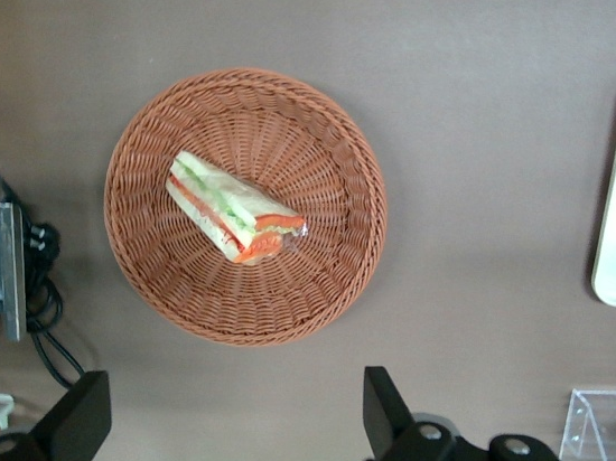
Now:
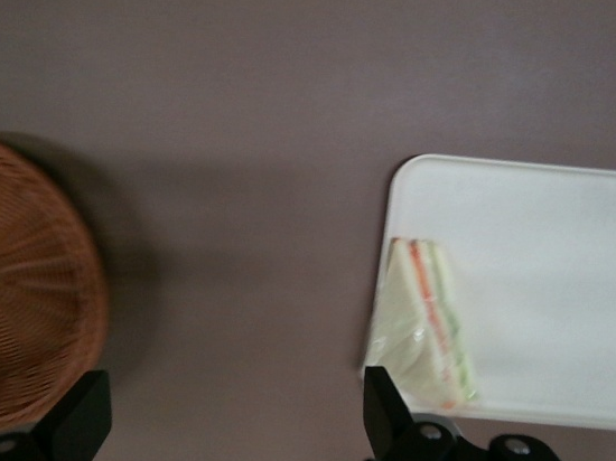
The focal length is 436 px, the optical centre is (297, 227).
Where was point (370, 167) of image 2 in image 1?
[604, 85]
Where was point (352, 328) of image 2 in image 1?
[580, 237]
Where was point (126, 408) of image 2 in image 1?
[368, 327]
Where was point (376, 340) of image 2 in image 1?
[605, 246]
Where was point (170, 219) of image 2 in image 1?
[419, 148]
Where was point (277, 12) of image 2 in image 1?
out of view
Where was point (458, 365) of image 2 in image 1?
out of view
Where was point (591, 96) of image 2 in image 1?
out of view
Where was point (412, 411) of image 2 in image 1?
out of view
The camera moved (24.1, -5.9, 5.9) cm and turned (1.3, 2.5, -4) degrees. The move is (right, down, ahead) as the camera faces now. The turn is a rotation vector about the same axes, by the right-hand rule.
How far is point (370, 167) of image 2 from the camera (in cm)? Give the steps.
In image 1: (604, 85)
Lens distortion: small
Corrected for the turn = (604, 85) rotated by (-1.3, -2.5, 4) degrees = (583, 120)
Disparity in x = 583 - 370 = 213 px
Pixels from centre = 583 - 297 = 286 px
Depth = (focal length * move right - pixels from centre * move ahead) / disparity = (436 * 24.1 - 286 * 5.9) / 213 = (10507.6 - 1687.4) / 213 = 8820.2 / 213 = 41.4 cm
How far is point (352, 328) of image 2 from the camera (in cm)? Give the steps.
In image 1: (580, 237)
Lens distortion: small
Corrected for the turn = (580, 237) rotated by (-1.3, -2.5, 4) degrees = (552, 265)
Disparity in x = 552 - 352 = 200 px
Pixels from centre = 552 - 297 = 255 px
Depth = (focal length * move right - pixels from centre * move ahead) / disparity = (436 * 24.1 - 255 * 5.9) / 200 = (10507.6 - 1504.5) / 200 = 9003.1 / 200 = 45.0 cm
